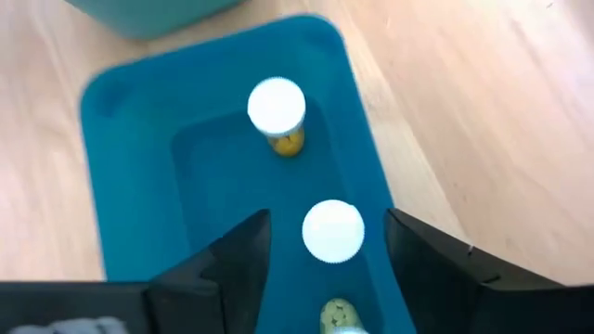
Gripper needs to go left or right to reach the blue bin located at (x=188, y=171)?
left

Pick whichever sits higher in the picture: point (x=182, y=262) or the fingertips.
the fingertips

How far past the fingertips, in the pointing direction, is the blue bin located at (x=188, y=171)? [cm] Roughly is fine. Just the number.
9

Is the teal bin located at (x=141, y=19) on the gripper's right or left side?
left

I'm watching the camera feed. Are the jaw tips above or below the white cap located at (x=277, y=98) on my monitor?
below

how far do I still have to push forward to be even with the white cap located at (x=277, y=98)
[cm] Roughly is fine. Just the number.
4

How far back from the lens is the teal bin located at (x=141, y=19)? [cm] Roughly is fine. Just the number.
19

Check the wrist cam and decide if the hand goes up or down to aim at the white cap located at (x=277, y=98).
up

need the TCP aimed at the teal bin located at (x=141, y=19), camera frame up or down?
up

